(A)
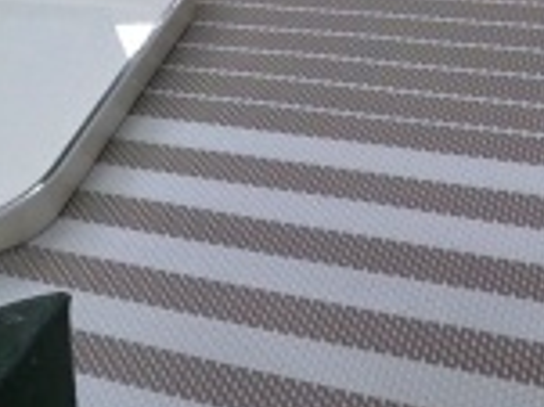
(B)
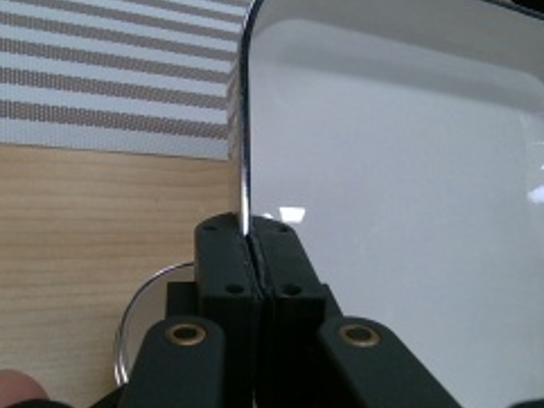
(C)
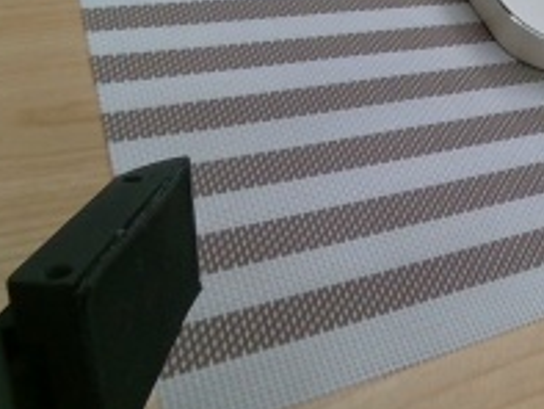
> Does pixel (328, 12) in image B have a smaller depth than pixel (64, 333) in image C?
No
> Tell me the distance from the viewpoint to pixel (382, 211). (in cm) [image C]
17.4 centimeters
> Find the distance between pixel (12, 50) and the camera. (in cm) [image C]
19.0 centimeters
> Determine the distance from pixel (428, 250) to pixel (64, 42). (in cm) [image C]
12.8 centimeters
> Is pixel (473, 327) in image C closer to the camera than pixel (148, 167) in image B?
Yes
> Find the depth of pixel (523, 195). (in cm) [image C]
18.3 centimeters
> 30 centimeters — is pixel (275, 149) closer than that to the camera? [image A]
Yes
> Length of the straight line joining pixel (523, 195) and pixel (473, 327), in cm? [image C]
5.1 centimeters
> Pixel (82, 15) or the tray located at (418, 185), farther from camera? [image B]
Pixel (82, 15)
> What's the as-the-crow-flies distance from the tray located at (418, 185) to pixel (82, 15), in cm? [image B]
20.0 centimeters
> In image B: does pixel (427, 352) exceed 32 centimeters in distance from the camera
No
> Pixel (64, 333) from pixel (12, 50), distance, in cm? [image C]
14.5 centimeters
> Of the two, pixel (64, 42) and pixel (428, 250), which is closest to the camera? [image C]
Pixel (428, 250)
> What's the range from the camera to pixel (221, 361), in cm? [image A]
18.1 centimeters
